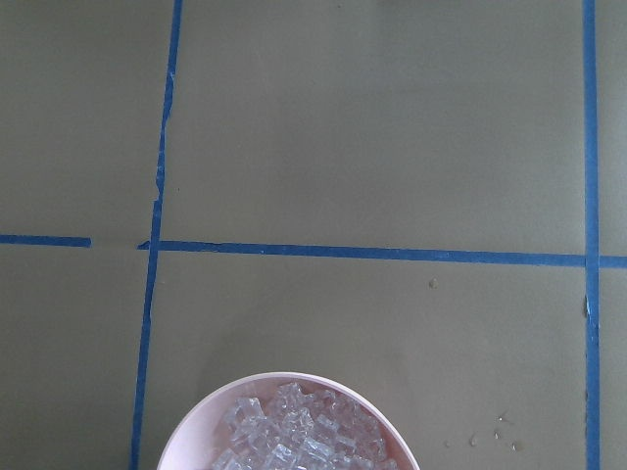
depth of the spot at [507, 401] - 384 mm
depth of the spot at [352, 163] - 431 mm
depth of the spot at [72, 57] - 503 mm
